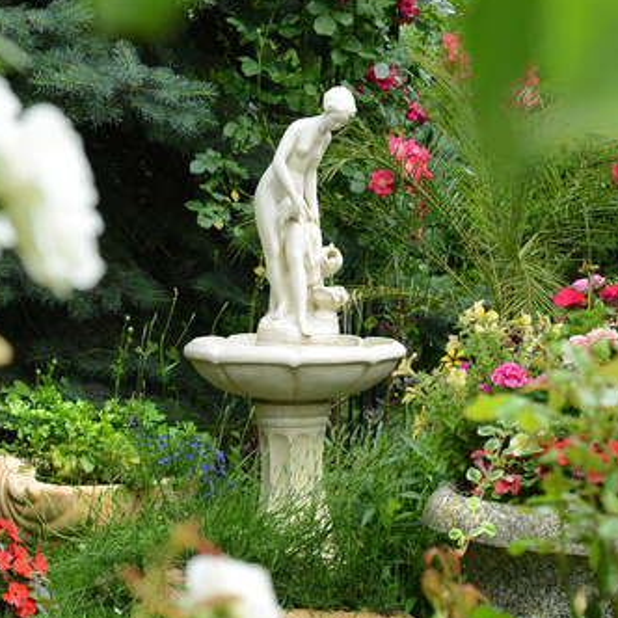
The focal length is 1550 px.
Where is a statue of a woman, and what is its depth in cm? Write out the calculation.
Position in the image: (300, 228)
Edges: (293, 339), (330, 90)
Apparent size = √((330 − 293)² + (339 − 90)²) = 252 px
Actual size ≈ 67.8 cm
Distance = focal length × actual size ÷ apparent size = 1550 × 67.8 ÷ 252 = 417.0 cm
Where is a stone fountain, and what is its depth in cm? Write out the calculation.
Position in the image: (296, 324)
Edges: (289, 507), (330, 90)
Apparent size = √((330 − 289)² + (507 − 90)²) = 419 px
Actual size ≈ 112.0 cm
Distance = focal length × actual size ÷ apparent size = 1550 × 112.0 ÷ 419 = 414.3 cm
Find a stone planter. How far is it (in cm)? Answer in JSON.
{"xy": [525, 579], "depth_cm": 309.1}
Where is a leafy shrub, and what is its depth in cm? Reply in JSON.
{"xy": [103, 438], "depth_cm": 428.4}
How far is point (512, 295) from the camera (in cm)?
473.0
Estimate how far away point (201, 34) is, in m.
5.494
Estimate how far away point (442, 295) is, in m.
5.034
